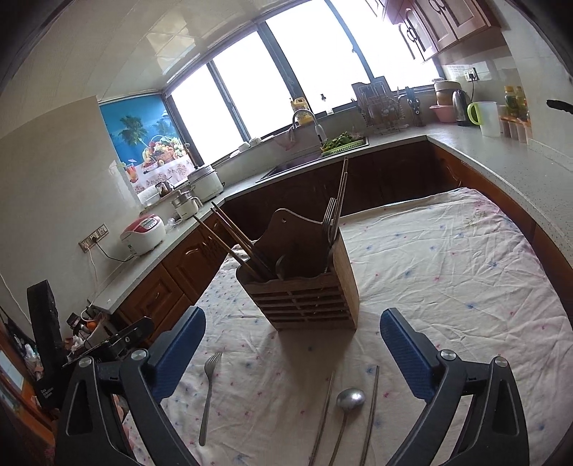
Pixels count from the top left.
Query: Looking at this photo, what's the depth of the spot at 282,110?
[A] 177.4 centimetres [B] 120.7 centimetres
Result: [A]
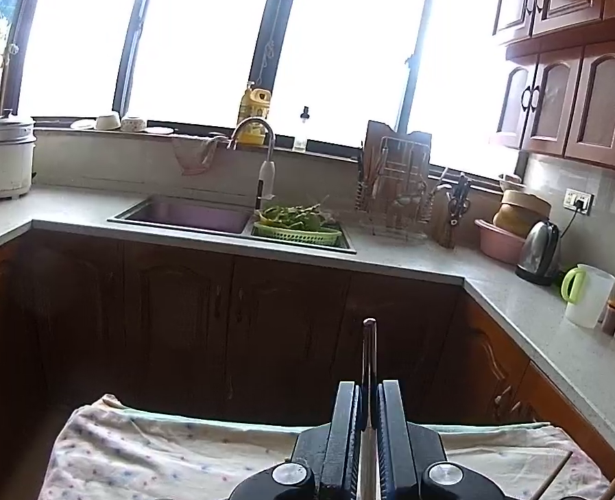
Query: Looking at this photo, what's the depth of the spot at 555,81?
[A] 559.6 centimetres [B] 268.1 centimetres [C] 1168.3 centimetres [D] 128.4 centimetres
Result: [D]
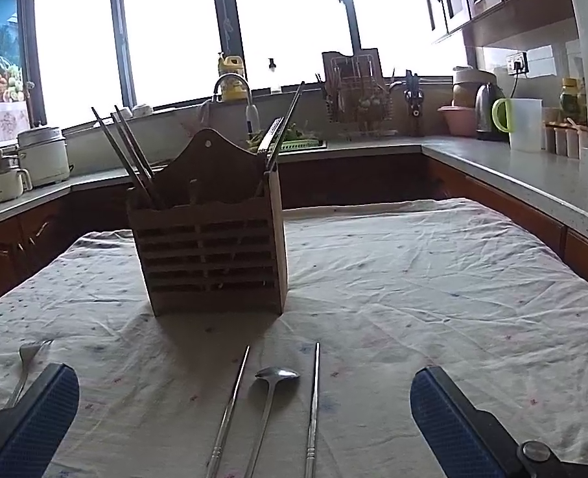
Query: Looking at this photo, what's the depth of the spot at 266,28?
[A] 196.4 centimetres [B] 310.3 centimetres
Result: [A]
